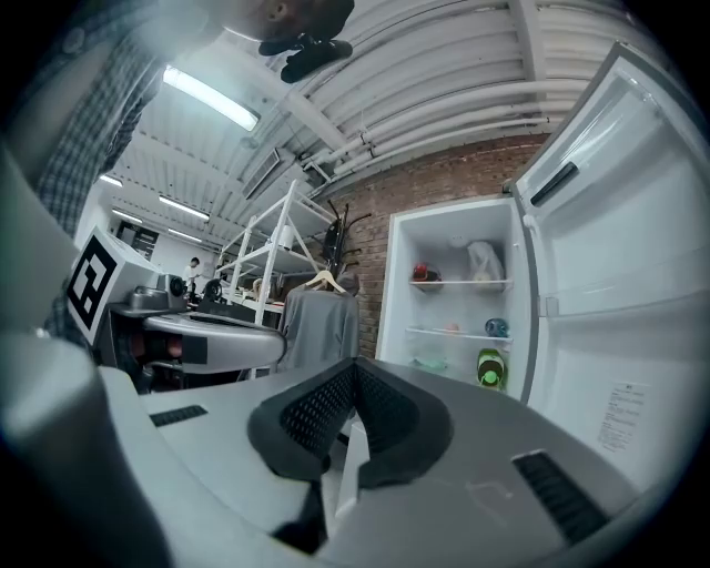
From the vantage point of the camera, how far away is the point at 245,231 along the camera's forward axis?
1.805 m

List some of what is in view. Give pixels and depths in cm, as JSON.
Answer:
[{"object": "green bottle", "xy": [490, 367], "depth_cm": 42.5}, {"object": "pale green dish", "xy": [429, 363], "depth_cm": 70.8}]

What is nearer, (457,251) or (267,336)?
(267,336)

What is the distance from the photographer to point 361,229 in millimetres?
1569

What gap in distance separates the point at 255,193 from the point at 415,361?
9.868ft

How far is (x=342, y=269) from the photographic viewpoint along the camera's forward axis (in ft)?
3.245

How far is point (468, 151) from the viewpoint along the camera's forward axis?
3.421ft

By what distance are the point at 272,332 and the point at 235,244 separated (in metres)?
3.363

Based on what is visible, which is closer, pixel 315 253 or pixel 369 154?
pixel 369 154

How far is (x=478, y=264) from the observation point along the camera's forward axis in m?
0.639

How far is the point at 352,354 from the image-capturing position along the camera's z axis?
761 millimetres

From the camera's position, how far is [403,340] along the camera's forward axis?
66.9cm

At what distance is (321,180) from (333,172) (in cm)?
22.2

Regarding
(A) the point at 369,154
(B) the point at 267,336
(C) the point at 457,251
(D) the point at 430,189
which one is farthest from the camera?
(A) the point at 369,154

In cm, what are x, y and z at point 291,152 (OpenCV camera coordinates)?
(-81.4, -161.8, 176.0)

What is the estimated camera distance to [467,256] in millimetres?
769

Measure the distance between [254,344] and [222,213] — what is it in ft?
16.638

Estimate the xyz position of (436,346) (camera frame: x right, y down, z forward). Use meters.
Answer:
(0.435, 0.360, 0.812)
